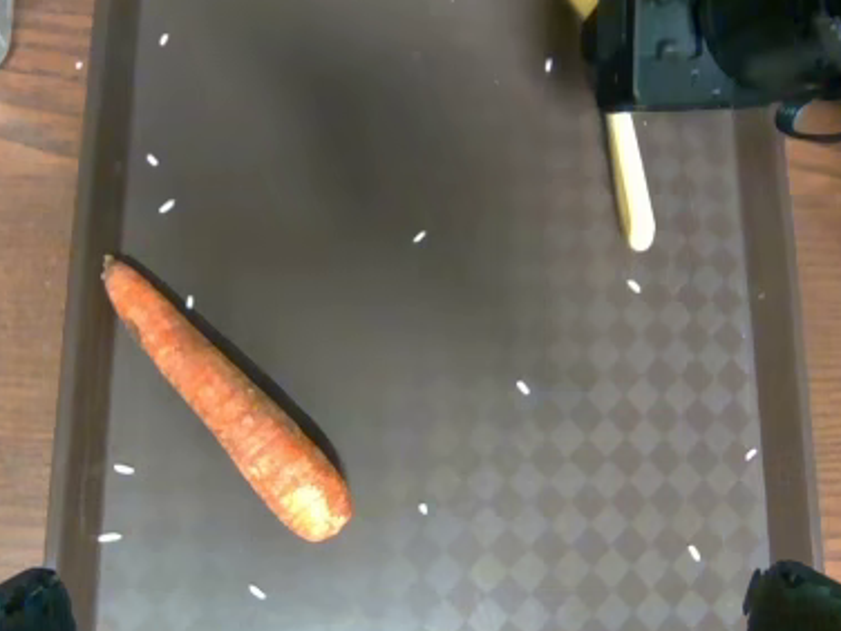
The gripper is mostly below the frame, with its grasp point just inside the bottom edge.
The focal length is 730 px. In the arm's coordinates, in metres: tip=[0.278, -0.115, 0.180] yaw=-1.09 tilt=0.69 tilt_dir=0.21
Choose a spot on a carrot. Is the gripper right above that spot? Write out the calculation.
Carrot: at (289, 471)
Where the gripper would land: (300, 536)
Gap right in the picture ≈ -0.005 m
Gap up in the picture ≈ 0.022 m
Picture right, in the arm's axes = (cos(yaw), sin(yaw)) = (cos(-1.09), sin(-1.09)) = (0.462, -0.887)
Picture up, in the arm's axes = (-sin(yaw), cos(yaw)) = (0.887, 0.462)
Move = gap right × picture right + gap up × picture up = -0.005 × (0.462, -0.887) + 0.022 × (0.887, 0.462) = (0.017, 0.015) m
Target = tip + move = (0.278, -0.115) + (0.017, 0.015) = (0.295, -0.100) m
Distance to move = √(0.017² + 0.015²) = 0.023 m
Lined up (within 0.02 m)? 0.023 ≥ 0.02, so no
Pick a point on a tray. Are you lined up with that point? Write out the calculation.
Tray: at (338, 81)
Where the gripper would land: (300, 536)
Gap right in the picture ≈ 0.010 m
Gap up in the picture ≈ 0.186 m
Picture right, in the arm's axes = (cos(yaw), sin(yaw)) = (cos(-1.09), sin(-1.09)) = (0.462, -0.887)
Picture up, in the arm's axes = (-sin(yaw), cos(yaw)) = (0.887, 0.462)
Move = gap right × picture right + gap up × picture up = 0.010 × (0.462, -0.887) + 0.186 × (0.887, 0.462) = (0.170, 0.077) m
Target = tip + move = (0.278, -0.115) + (0.170, 0.077) = (0.448, -0.038) m
Distance to move = √(0.170² + 0.077²) = 0.187 m
Lined up (within 0.02 m)? 0.187 ≥ 0.02, so no
